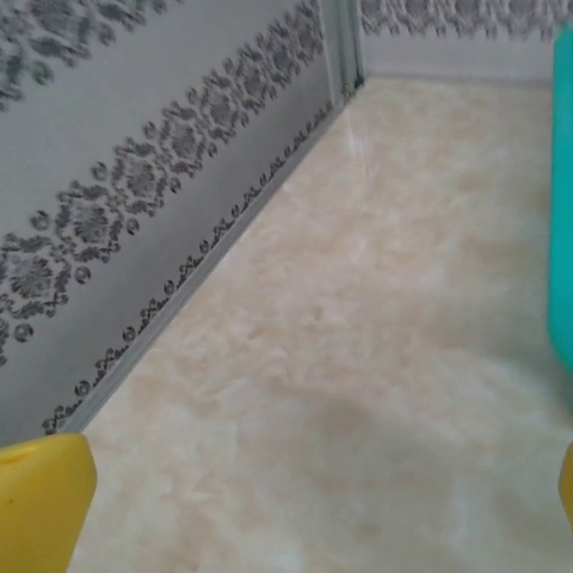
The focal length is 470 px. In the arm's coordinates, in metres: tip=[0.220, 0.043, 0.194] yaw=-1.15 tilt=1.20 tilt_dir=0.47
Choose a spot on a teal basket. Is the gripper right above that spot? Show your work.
Teal basket: pixel (567, 238)
Going straight down, the gripper lands: below the image
Offset right in the image ≈ 0.108 m
Offset up in the image ≈ 0.134 m
Image right, in the arm's axes = (cos(yaw), sin(yaw)) = (cos(-1.15), sin(-1.15)) = (0.408, -0.913)
Image up, in the arm's axes = (-sin(yaw), cos(yaw)) = (0.913, 0.408)
Move = offset right · image right + offset up · image up = 0.108 · (0.408, -0.913) + 0.134 · (0.913, 0.408) = (0.166, -0.044) m
New position = tip + move = (0.220, 0.043) + (0.166, -0.044) = (0.386, -0.001) m
Length of the move = √(0.166² + (-0.044)²) = 0.172 m
Lined up (within 0.02 m)? 0.172 ≥ 0.02, so no
